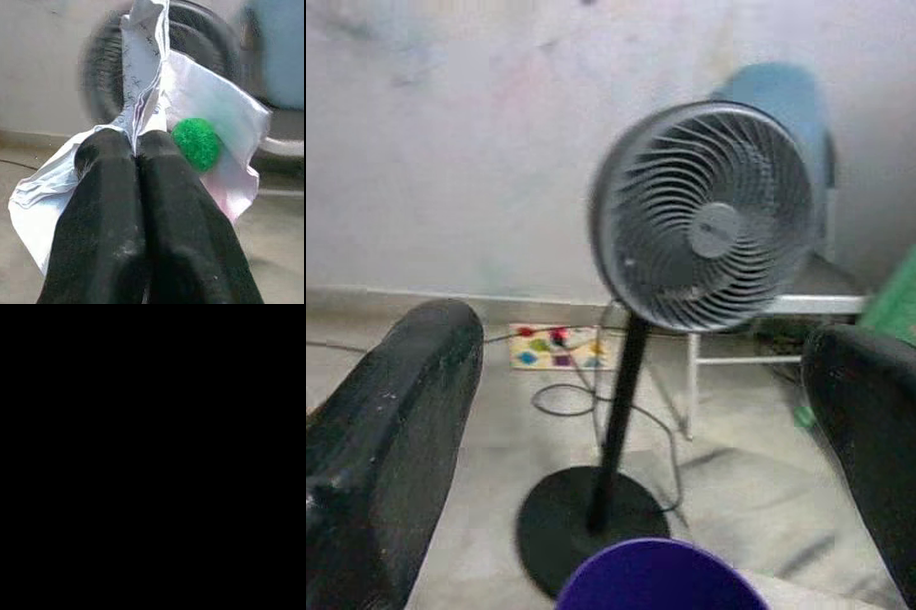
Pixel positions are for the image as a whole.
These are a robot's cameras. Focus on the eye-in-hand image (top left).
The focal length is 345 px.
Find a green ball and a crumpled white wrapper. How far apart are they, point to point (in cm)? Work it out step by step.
Green ball: pixel (197, 142), depth ≈ 11.5 cm
Crumpled white wrapper: pixel (172, 98), depth ≈ 12.4 cm
Gap in the image plane ≈ 1.7 cm
Depth gap = 12.4 − 11.5 = 0.9 cm
Distance = √(gap in the image plane² + depth gap²) = √(1.7² + 0.9²) = 1.9 cm
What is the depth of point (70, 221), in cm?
6.5
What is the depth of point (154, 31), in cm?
11.2
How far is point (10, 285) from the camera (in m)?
0.96
